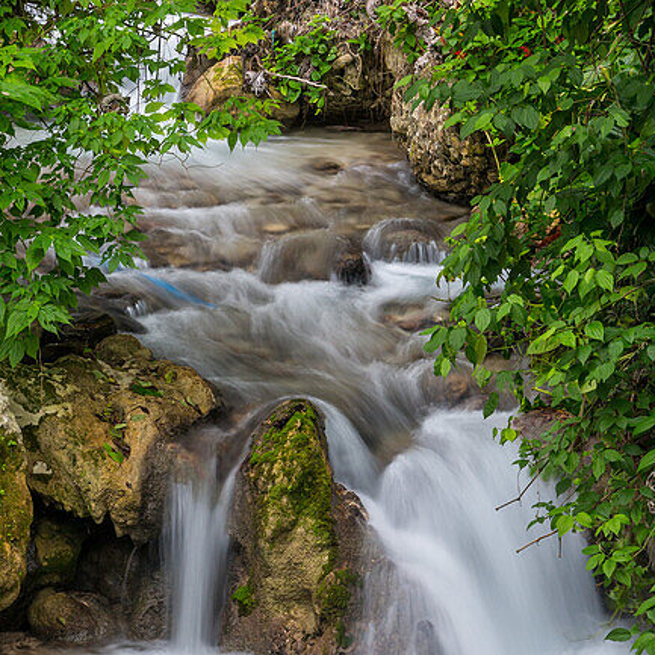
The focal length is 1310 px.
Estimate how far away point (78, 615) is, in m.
5.26
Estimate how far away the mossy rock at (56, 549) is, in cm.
532.8
